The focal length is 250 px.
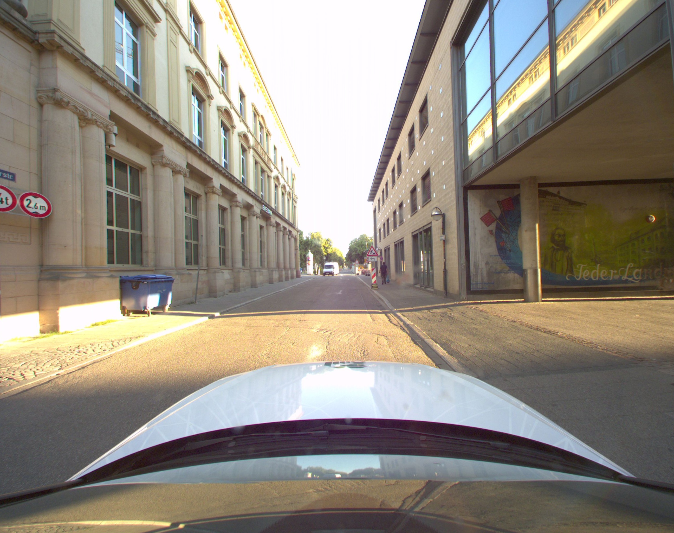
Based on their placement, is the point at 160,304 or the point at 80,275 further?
the point at 160,304

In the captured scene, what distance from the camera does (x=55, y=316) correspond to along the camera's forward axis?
6.19 metres

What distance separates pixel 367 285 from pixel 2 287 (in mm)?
17500

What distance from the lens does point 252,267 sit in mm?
19686

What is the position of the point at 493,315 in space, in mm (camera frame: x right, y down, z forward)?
(4001, 1314, 6633)

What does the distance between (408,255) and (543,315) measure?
34.8 feet

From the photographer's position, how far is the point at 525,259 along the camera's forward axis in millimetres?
8695

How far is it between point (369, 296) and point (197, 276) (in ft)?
27.1

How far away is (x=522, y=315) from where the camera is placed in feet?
21.2

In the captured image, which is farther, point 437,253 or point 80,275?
point 437,253

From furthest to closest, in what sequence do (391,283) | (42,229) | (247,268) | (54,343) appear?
(391,283) → (247,268) → (42,229) → (54,343)

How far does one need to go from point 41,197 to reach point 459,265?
477 inches

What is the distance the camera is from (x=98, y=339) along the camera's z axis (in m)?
5.77

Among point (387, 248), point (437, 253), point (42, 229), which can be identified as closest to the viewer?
point (42, 229)

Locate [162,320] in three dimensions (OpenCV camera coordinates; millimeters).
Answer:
(-5626, 1704, 7911)

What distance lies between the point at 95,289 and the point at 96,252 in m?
1.03

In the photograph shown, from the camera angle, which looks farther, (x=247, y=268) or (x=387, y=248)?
(x=387, y=248)

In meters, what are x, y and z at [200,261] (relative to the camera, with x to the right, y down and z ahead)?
(-7.50, -0.17, 13.40)

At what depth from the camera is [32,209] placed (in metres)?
5.85

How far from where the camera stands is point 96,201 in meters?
7.24

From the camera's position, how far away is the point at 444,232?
34.2 feet

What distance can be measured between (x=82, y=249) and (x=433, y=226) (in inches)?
494

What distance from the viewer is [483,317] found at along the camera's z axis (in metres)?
6.56
